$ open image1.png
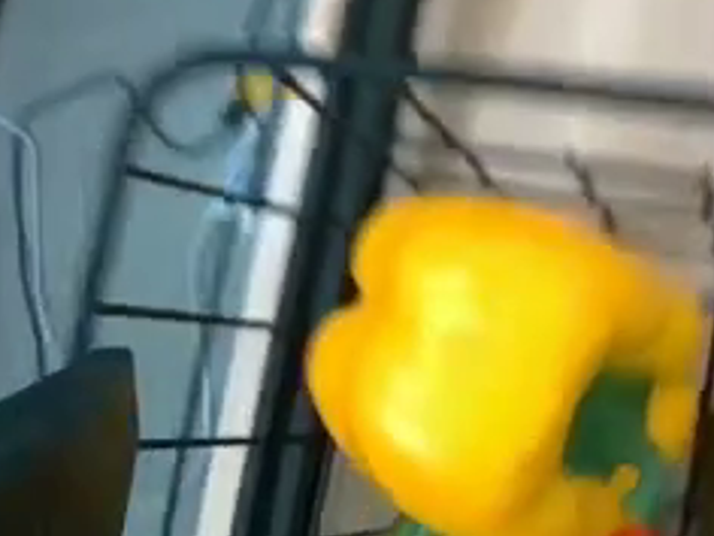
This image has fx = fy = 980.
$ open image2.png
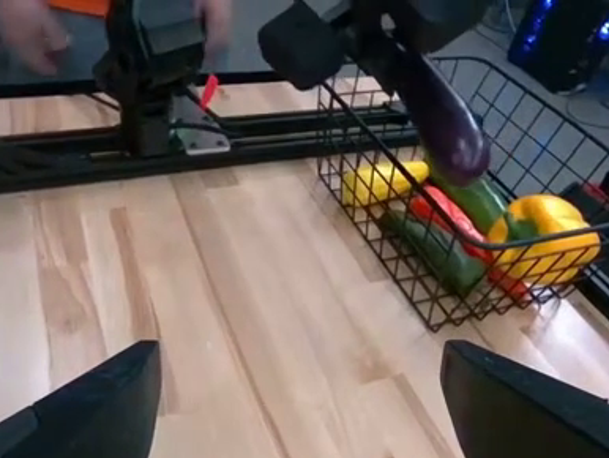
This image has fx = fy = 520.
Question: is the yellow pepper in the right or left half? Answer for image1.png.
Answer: right

